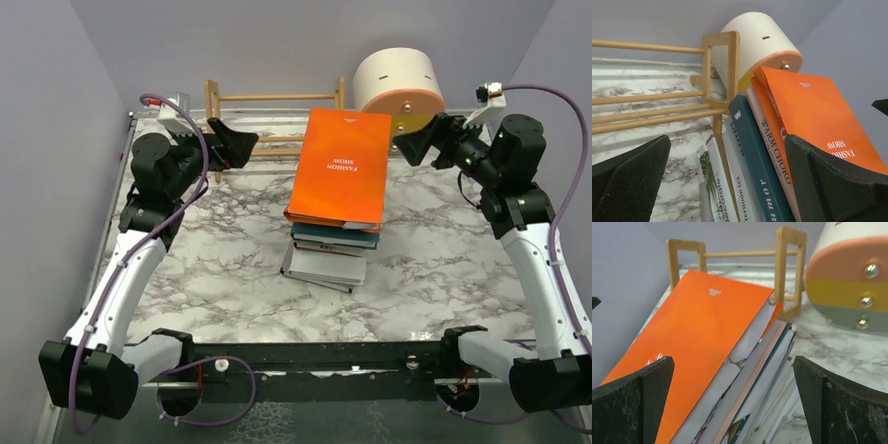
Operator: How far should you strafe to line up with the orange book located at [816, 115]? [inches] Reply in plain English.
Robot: Best guess: 5.1 inches to the right.
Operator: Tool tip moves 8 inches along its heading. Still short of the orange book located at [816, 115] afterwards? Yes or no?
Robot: No.
